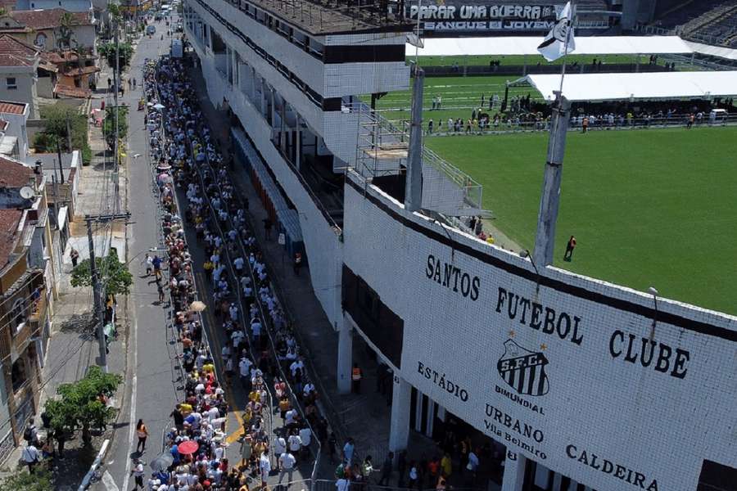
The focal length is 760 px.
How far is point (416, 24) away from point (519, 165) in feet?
61.9

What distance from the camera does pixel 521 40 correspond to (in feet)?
209

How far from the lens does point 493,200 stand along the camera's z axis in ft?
108

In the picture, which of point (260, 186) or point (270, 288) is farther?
point (260, 186)

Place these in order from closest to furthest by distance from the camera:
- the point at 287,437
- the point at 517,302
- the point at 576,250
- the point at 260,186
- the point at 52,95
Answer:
the point at 517,302, the point at 287,437, the point at 576,250, the point at 260,186, the point at 52,95

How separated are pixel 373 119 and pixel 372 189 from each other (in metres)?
3.80

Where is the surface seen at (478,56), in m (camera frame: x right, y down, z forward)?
(9.41, -16.13, 65.00)

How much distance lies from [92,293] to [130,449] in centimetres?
1119

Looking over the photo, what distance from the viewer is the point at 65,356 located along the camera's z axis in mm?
25703

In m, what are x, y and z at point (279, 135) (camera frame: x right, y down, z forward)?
(-4.00, -4.96, 34.25)

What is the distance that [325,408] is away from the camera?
22562 mm

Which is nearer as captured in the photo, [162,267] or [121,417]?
[121,417]

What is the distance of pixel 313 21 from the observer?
26547 millimetres

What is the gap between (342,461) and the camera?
66.3 ft

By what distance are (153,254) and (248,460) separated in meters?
15.7

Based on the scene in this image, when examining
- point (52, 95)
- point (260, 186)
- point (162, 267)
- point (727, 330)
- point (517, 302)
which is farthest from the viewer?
point (52, 95)

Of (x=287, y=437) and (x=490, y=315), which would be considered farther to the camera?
(x=287, y=437)

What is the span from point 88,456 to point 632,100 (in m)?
41.0

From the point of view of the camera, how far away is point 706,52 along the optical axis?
6875cm

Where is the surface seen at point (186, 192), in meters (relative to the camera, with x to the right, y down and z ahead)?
(-9.93, -2.88, 41.44)

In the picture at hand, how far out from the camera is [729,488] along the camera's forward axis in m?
13.1

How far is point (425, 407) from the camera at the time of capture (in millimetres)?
21062

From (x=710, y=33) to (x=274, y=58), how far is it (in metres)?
64.6
